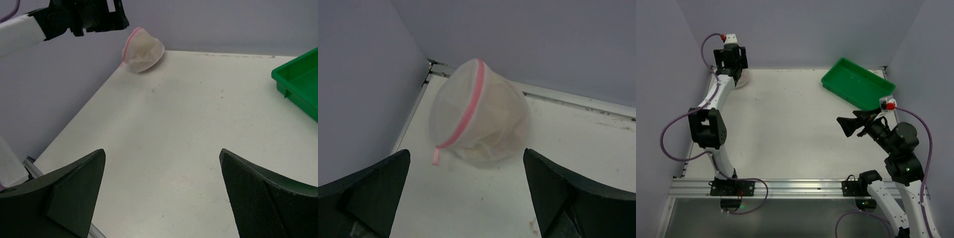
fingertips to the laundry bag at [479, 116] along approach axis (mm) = 96
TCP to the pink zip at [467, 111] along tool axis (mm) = 100
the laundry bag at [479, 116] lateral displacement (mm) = right: 7
